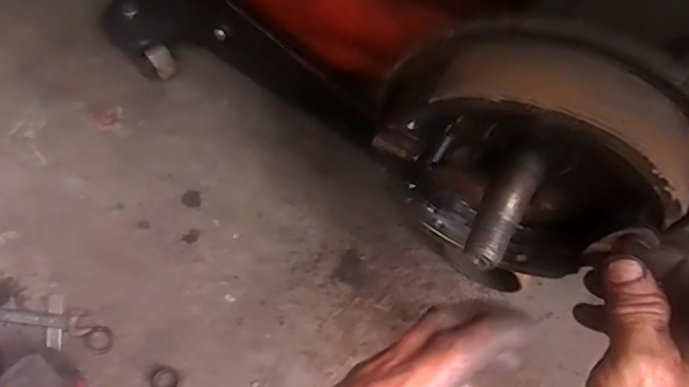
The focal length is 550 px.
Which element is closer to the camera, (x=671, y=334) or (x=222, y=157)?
(x=671, y=334)

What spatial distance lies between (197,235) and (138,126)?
0.527ft

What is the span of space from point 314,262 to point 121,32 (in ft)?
1.098

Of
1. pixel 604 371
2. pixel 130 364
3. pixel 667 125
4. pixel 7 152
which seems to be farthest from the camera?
pixel 7 152

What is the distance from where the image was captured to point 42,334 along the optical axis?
547 millimetres

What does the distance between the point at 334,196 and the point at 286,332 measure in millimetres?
168

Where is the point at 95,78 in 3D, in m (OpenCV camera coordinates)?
(-0.314, -0.144, 0.662)

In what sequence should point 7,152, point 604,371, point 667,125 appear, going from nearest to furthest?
point 667,125 → point 604,371 → point 7,152

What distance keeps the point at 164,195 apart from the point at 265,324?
19.3cm

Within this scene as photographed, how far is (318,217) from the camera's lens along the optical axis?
0.637 meters

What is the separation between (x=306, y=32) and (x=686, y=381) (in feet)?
1.400

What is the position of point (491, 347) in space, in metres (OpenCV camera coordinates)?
(0.065, 0.070, 0.255)

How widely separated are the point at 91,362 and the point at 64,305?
7.3 cm

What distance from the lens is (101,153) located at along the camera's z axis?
24.83 inches

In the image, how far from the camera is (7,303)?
56.1cm

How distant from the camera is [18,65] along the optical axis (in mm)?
660

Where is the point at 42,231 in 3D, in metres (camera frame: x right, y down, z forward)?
(-0.349, 0.043, 0.586)

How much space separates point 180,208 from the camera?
62.3cm

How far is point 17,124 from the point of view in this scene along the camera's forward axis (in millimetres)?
625

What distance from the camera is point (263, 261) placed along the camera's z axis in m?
0.610

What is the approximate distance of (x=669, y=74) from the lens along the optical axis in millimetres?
251

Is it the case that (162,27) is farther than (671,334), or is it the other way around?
(162,27)
